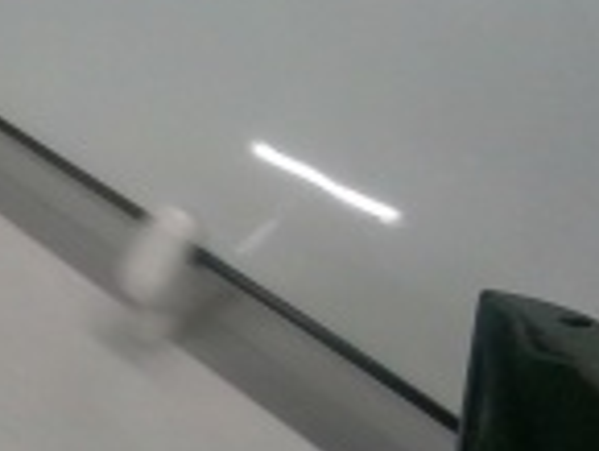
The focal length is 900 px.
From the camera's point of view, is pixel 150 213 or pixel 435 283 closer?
pixel 435 283

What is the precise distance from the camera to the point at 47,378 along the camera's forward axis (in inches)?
8.18

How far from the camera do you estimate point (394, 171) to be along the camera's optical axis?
0.617 ft

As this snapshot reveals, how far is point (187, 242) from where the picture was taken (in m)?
0.202

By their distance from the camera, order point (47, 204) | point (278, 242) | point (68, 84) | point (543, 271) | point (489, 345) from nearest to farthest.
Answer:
point (489, 345), point (543, 271), point (278, 242), point (68, 84), point (47, 204)

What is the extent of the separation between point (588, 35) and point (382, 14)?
3.8 centimetres

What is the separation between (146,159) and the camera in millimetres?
212

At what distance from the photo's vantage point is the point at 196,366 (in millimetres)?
215

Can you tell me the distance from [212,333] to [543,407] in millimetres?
138

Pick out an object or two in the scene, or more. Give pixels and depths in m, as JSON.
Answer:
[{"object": "whiteboard", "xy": [382, 35], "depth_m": 0.192}]

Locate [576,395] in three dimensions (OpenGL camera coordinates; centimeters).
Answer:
(2.5, -1.6, -8.8)

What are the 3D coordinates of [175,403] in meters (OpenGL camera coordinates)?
(-0.029, -0.041, -0.207)

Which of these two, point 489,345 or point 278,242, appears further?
point 278,242

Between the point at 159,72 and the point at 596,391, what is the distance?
14.9 centimetres

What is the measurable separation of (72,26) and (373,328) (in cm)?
10.8

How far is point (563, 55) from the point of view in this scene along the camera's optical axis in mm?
178

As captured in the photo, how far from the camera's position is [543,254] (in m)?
0.177

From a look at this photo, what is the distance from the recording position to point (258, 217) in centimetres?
19.9
